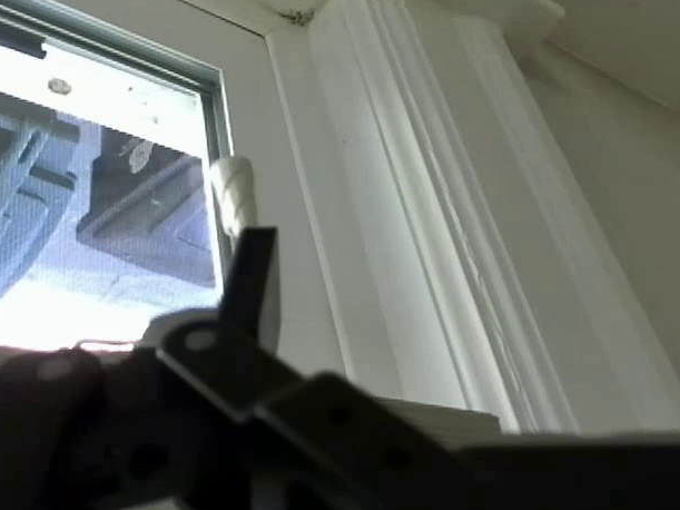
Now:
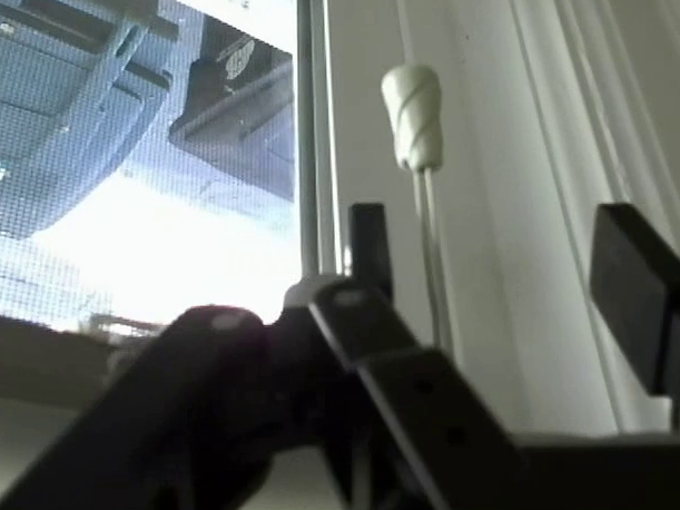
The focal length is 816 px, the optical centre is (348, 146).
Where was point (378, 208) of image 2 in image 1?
moved
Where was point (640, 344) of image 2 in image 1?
on the gripper
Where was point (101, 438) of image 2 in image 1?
on the gripper
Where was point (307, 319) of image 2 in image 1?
on the gripper
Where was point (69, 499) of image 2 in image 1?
on the gripper
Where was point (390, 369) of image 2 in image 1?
on the gripper
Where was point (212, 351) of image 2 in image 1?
on the gripper
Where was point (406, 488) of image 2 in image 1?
on the gripper
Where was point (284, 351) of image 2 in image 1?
on the gripper
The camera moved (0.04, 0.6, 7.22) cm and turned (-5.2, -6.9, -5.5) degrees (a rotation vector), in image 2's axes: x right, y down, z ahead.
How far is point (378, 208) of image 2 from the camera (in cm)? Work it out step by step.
In image 1: it moved, so can't triangulate
Depth by eye ≈ 16.3 cm
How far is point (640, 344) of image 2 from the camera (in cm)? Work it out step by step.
In image 1: it moves with the camera, so can't triangulate
Depth by eye ≈ 14.3 cm
